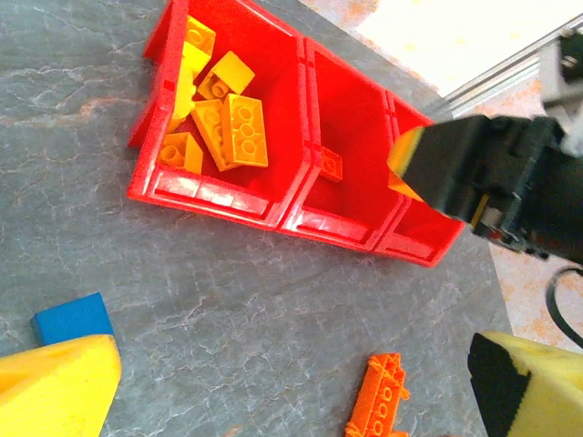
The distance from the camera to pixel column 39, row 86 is 9.8 inches.
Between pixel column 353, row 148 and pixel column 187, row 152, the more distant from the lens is pixel column 353, row 148.
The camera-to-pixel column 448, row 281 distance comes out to 20.2 inches.
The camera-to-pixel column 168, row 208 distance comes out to 11.0 inches.
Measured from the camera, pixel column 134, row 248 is 10.0 inches away.
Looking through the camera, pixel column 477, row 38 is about 25.2 inches away.
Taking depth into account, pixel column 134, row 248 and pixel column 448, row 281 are 17.1 inches apart.
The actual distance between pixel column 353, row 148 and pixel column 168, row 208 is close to 8.9 inches.
